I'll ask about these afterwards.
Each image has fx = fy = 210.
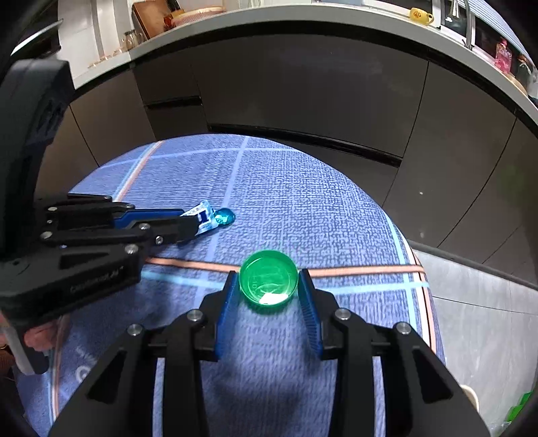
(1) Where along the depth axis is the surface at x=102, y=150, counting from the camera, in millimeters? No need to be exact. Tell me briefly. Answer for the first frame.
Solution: The depth is 586 millimeters.
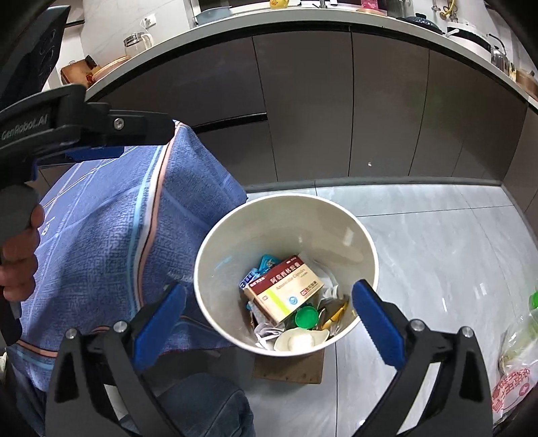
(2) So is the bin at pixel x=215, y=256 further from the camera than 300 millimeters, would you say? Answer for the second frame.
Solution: No
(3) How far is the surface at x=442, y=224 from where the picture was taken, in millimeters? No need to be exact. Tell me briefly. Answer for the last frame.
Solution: 700 millimeters, roughly.
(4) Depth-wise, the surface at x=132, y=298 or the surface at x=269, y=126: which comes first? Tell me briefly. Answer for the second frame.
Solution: The surface at x=132, y=298 is the nearer one.
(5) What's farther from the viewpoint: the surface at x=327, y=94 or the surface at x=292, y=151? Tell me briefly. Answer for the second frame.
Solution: The surface at x=292, y=151 sits farther back.
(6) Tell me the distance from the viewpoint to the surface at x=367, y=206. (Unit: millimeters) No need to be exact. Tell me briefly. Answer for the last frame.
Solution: I'd say 847 millimeters.
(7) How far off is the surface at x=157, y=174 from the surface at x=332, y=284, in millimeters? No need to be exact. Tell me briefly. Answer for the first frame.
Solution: roughly 231 millimeters
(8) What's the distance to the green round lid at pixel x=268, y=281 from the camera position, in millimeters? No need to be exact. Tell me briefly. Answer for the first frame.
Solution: It's 120 millimeters away.
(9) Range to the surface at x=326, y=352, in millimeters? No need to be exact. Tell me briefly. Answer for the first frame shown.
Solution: Roughly 59 millimeters.
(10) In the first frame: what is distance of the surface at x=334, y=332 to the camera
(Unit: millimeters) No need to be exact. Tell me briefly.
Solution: Approximately 66 millimeters.
